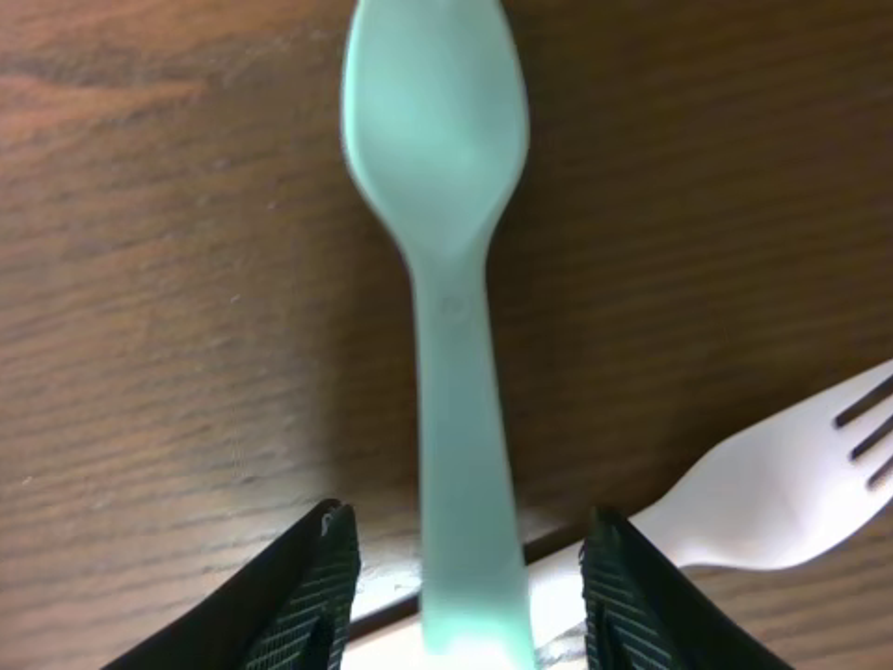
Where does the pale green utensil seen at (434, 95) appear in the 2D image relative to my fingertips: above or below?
above
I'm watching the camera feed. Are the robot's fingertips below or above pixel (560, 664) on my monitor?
above
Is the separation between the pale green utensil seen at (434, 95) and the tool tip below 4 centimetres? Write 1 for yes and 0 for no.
0
